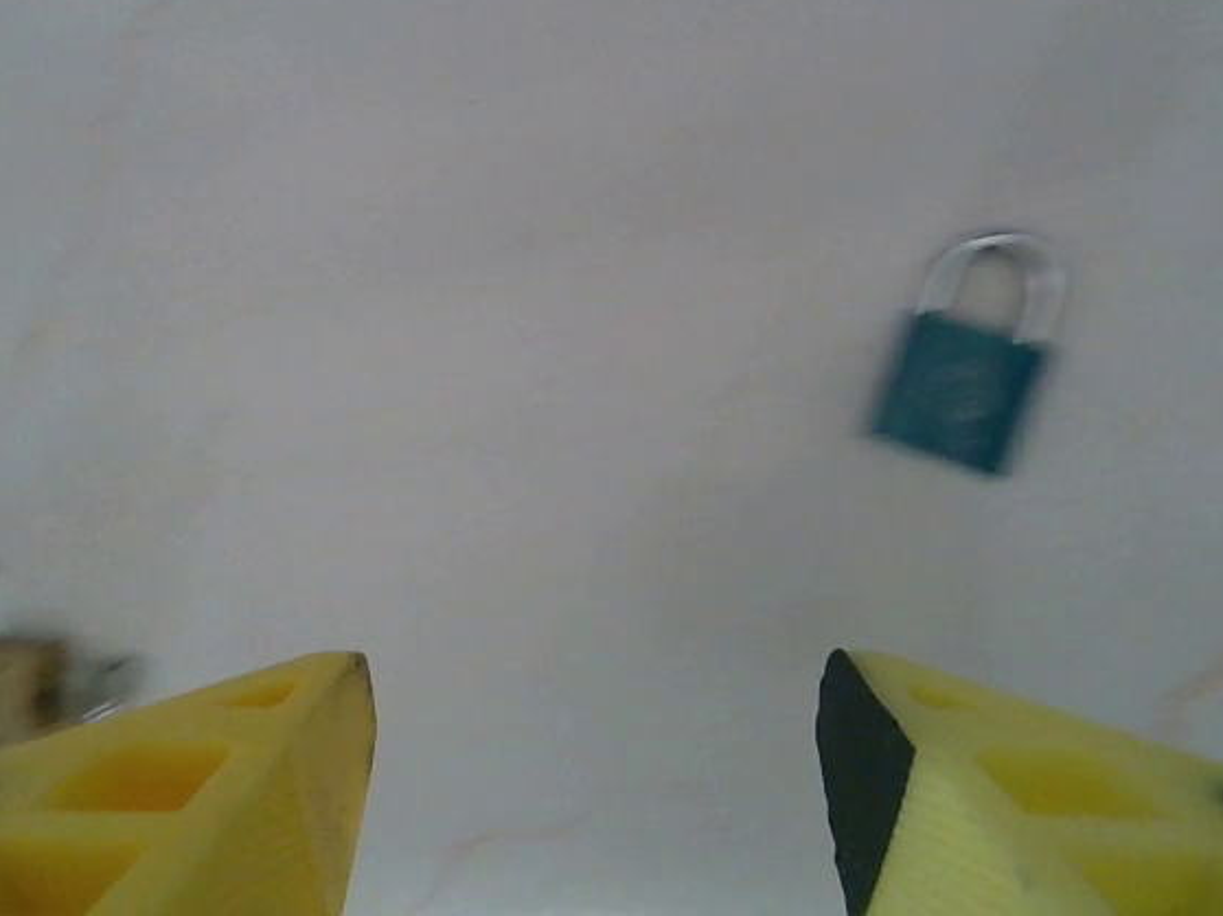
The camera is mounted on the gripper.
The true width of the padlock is 23 mm.
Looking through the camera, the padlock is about 148 mm away.
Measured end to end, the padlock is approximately 43 mm.
